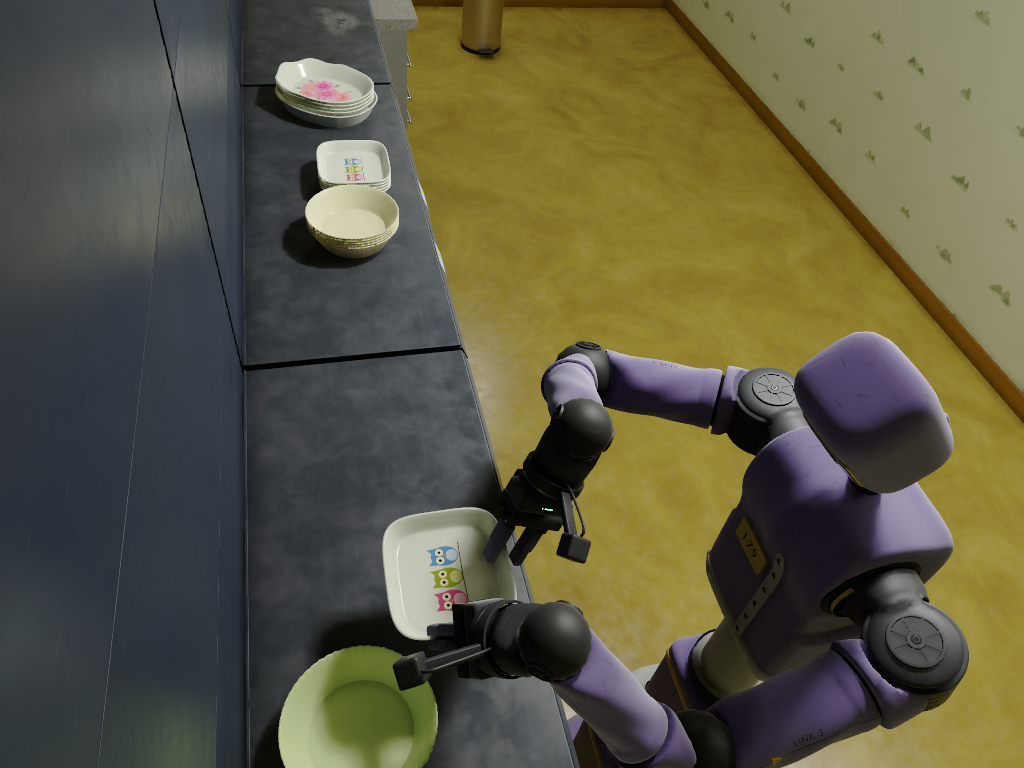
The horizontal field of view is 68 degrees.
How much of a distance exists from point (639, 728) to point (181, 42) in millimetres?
917

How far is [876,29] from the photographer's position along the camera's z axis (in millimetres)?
3497

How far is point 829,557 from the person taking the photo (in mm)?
781

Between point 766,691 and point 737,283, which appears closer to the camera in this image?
point 766,691

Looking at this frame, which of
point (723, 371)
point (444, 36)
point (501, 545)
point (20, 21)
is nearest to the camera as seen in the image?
point (20, 21)

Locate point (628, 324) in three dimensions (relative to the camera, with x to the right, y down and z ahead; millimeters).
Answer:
(481, -246, 3113)

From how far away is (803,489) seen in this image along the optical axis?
2.693ft

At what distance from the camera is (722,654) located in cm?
111.7

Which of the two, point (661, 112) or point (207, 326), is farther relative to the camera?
point (661, 112)

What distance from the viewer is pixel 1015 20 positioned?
110.99 inches

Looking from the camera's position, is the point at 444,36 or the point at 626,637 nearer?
the point at 626,637

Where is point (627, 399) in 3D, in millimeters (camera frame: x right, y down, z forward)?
(149, 20, 973)

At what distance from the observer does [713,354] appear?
3043 mm

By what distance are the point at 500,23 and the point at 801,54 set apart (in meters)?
1.75

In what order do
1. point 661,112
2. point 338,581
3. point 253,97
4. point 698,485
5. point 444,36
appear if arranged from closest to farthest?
point 338,581, point 253,97, point 698,485, point 661,112, point 444,36

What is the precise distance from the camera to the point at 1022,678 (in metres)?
2.24

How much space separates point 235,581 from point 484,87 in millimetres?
3997

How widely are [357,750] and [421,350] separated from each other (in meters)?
0.62

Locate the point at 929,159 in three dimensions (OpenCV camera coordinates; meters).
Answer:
(1.818, -0.977, 3.279)

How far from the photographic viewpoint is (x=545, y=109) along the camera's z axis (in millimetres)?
4257

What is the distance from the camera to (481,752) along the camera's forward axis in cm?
82.5

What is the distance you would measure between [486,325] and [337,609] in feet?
7.12

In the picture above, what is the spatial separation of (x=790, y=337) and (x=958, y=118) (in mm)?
1128
